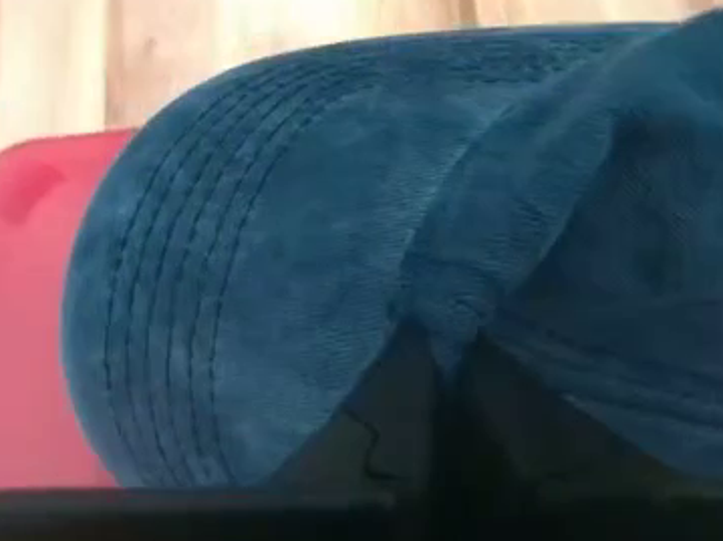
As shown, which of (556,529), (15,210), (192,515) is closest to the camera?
(192,515)

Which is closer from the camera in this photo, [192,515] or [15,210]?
[192,515]

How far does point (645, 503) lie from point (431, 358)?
0.047 meters

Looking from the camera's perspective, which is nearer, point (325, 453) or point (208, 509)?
point (208, 509)

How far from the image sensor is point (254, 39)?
0.227m

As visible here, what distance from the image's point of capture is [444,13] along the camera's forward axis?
0.216 metres

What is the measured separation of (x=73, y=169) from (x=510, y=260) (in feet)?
0.430

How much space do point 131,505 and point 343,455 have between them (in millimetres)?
31

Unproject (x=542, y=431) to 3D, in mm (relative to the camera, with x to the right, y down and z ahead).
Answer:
(19, 17, 69)

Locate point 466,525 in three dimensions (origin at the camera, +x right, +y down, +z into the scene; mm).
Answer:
(13, 33, 85)

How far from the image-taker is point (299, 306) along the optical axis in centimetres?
11.6

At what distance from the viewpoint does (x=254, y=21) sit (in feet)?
0.750

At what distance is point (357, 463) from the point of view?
0.204 ft

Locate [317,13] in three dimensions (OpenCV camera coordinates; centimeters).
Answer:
(-1.6, -9.1, 22.5)

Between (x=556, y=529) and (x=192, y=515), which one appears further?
(x=556, y=529)

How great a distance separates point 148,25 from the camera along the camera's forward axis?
0.237 m

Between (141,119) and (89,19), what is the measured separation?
1.97 inches

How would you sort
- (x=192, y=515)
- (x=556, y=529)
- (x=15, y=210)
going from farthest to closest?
(x=15, y=210)
(x=556, y=529)
(x=192, y=515)

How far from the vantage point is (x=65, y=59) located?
23.9 cm

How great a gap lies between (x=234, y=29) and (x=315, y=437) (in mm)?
197

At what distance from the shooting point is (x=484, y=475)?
7.7 centimetres

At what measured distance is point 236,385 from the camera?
0.389 ft

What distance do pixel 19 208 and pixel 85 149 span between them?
0.079 feet
